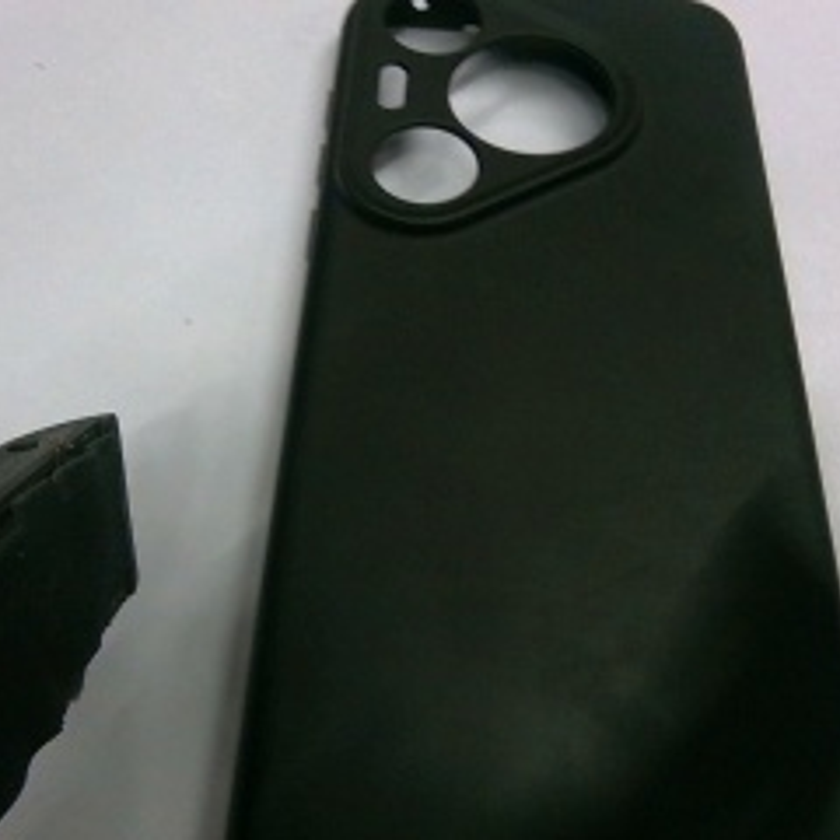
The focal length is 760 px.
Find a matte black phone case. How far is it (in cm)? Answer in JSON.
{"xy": [554, 656], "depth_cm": 9.6}
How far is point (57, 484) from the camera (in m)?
0.074
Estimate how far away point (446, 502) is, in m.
0.104
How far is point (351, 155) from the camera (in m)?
0.128
